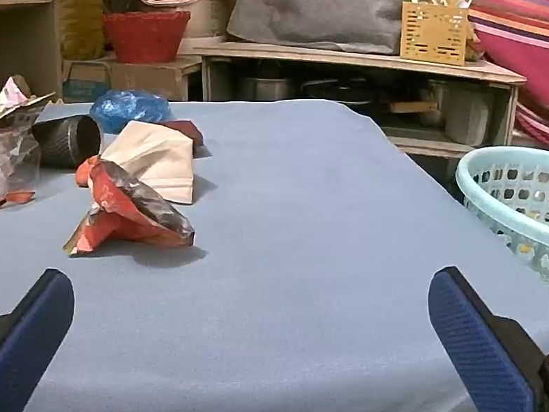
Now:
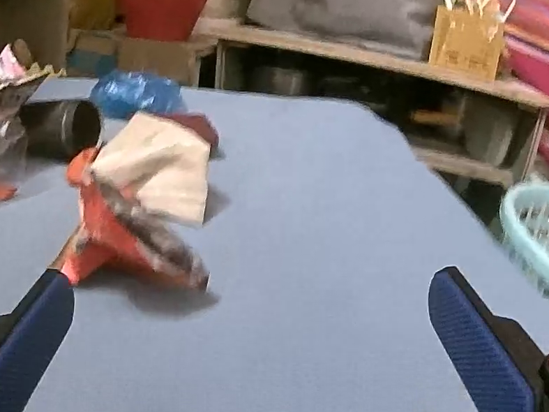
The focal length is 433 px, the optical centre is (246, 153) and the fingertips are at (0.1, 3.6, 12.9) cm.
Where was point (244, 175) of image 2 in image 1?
[228, 166]
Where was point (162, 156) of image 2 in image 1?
[154, 151]
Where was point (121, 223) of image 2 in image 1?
[124, 193]
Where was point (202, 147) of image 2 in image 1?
[187, 141]
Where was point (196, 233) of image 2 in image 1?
[185, 208]
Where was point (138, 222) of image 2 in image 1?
[138, 193]
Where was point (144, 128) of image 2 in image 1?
[137, 132]
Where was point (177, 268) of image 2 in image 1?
[171, 230]
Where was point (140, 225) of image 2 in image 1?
[140, 196]
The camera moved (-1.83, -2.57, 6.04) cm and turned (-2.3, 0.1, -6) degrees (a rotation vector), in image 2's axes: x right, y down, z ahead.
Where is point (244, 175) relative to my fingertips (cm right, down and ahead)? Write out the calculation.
In image 1: (228, 166)
Lens distortion: small
Without the rotation = (228, 166) rotated by (2.3, -0.1, 6) degrees = (227, 147)
Parallax in y = 147 − 175 = -28 px
Pixels from centre = 147 − 153 = -6 px
Depth = (focal length × move down − pixels from centre × move ahead) ÷ parallax = (433 × (-2.57) − (-6) × 6.04) ÷ (-28) = (-1112.81 − (-36.24)) ÷ (-28) = -1076.57 ÷ (-28) = 38.4 cm
Right of the camera = (x − centre x) × depth ÷ focal length = (244 − 246) × 38.4 ÷ 433 = -0.2 cm
Down from the camera = (y − centre y) × depth ÷ focal length = (175 − 153) × 38.4 ÷ 433 = 2.0 cm
From the fingertips = (right, down, depth) − fingertips = (-0.2, 2.0, 38.4) − (0.1, 3.6, 12.9) = (-0.3, -1.6, 25.5) cm
Between the fingers? no
